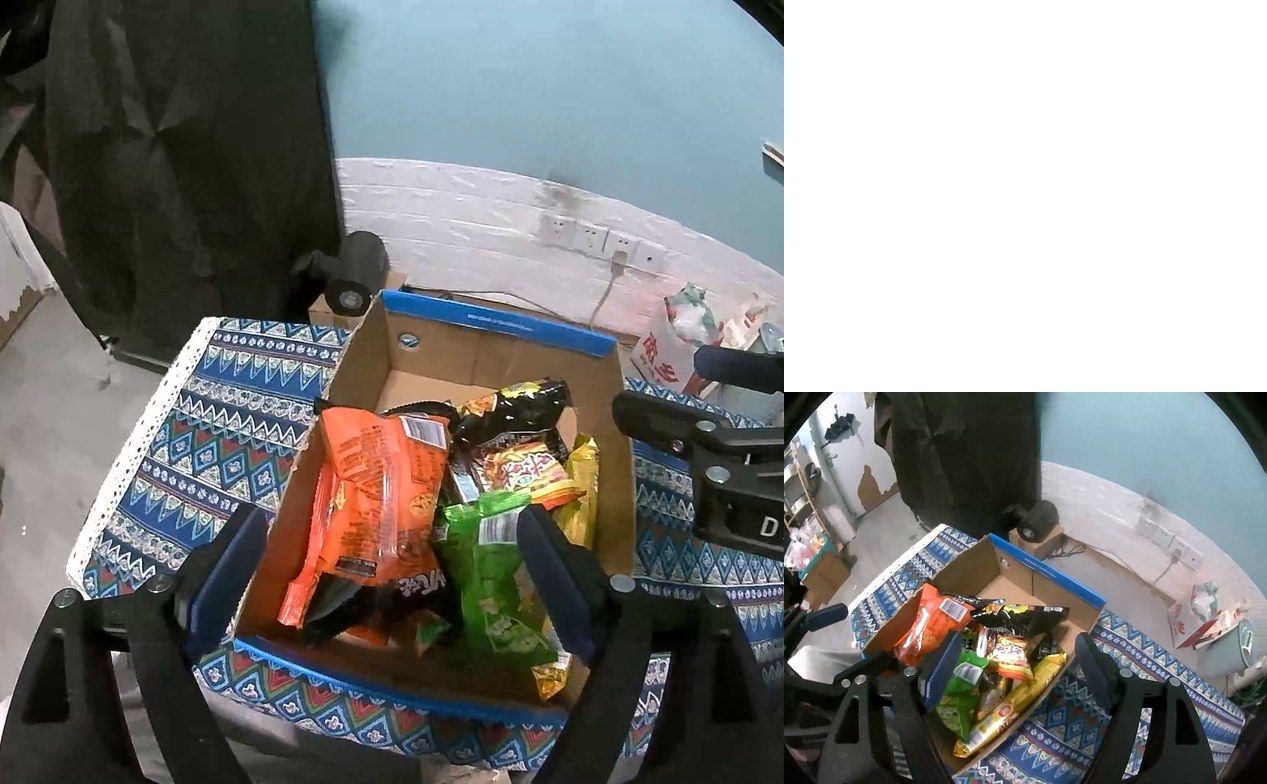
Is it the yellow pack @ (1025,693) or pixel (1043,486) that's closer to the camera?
yellow pack @ (1025,693)

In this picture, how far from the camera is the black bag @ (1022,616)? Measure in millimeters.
221

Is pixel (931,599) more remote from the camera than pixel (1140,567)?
No

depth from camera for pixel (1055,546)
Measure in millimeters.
939

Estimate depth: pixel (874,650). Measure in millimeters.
221

